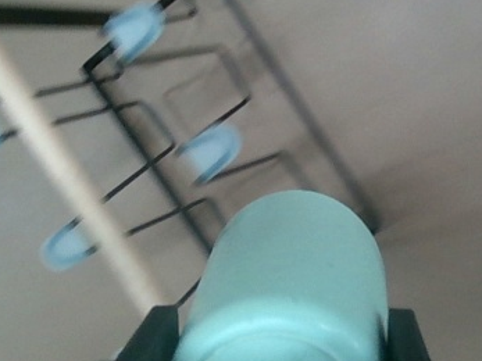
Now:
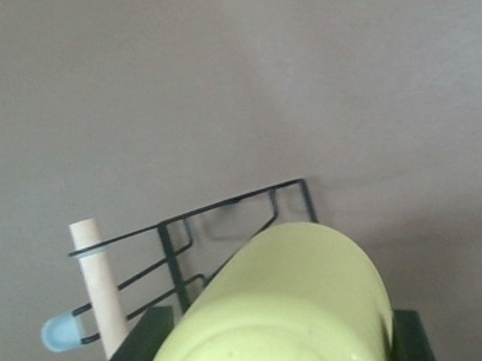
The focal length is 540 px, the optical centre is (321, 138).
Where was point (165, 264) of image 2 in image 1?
[106, 108]
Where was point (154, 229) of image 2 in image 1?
[85, 75]
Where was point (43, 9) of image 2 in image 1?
out of view
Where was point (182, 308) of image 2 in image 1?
[133, 146]
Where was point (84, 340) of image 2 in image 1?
[0, 137]
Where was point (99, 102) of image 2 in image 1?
out of view
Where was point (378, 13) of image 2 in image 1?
out of view
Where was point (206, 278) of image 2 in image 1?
[149, 110]
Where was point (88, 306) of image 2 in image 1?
out of view
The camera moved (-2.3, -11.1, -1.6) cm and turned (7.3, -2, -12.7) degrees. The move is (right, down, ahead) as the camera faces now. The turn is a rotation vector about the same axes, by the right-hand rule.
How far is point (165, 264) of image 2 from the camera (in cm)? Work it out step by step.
Same point in image 1: (106, 108)
Lens distortion: small
With the camera's turn undone = (106, 108) rotated by (-7.3, 2, 12.7) degrees = (132, 133)
Disparity in y = 133 − 264 = -131 px
Pixels from centre = 133 − 138 = -5 px
Depth = (focal length × move down − pixels from centre × move ahead) ÷ disparity = (540 × (-11.1) − (-5) × (-1.6)) ÷ (-131) = (-5994 − 8) ÷ (-131) = -6002 ÷ (-131) = 45.8 cm
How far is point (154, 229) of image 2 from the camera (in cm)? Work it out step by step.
Same point in image 1: (85, 75)
Lens distortion: small
With the camera's turn undone = (85, 75) rotated by (-7.3, 2, 12.7) degrees = (121, 97)
Disparity in y = 97 − 229 = -132 px
Pixels from centre = 97 − 138 = -41 px
Depth = (focal length × move down − pixels from centre × move ahead) ÷ disparity = (540 × (-11.1) − (-41) × (-1.6)) ÷ (-132) = (-5994 − 65.6) ÷ (-132) = -6059.6 ÷ (-132) = 45.9 cm
